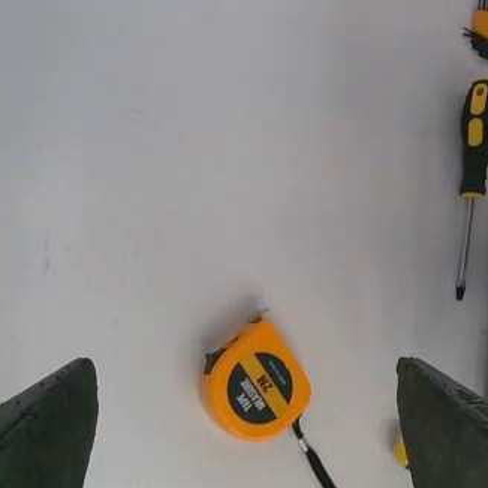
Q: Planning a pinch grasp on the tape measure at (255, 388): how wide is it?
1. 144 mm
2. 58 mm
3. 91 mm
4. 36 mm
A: 2. 58 mm
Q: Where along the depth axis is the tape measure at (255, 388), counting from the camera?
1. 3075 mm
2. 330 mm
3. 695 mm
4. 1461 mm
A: 2. 330 mm
